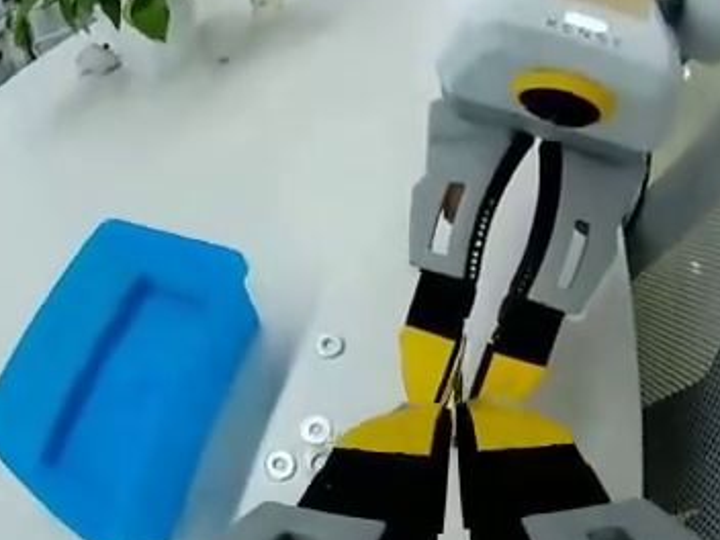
Compute the depth of the spot at (x=616, y=181) in camera coordinates.
about 13.1 cm
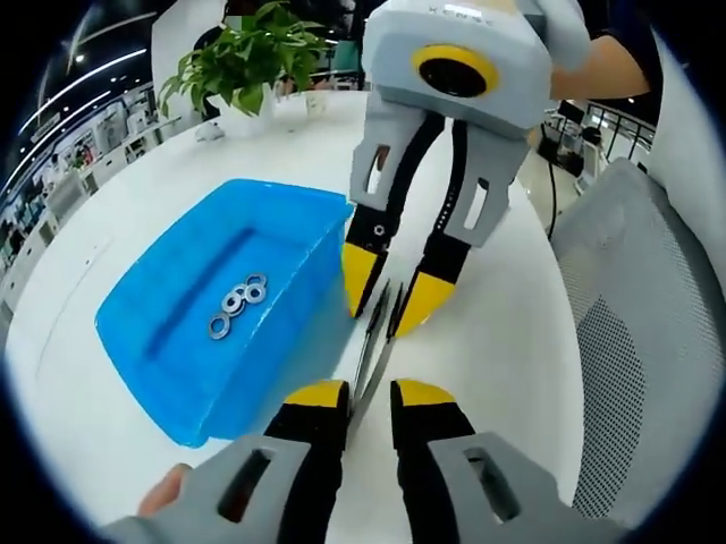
Compute the depth of the spot at (x=472, y=110) in camera coordinates.
about 7.3 cm
